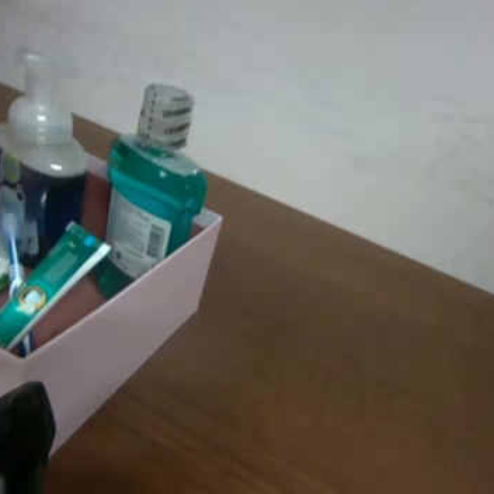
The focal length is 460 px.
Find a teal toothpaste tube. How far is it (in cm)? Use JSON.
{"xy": [80, 250], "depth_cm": 32.6}
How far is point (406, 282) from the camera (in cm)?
56.0
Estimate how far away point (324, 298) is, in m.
0.474
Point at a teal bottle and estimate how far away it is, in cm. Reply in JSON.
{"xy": [157, 180], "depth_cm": 29.7}
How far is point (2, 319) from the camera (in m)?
0.271
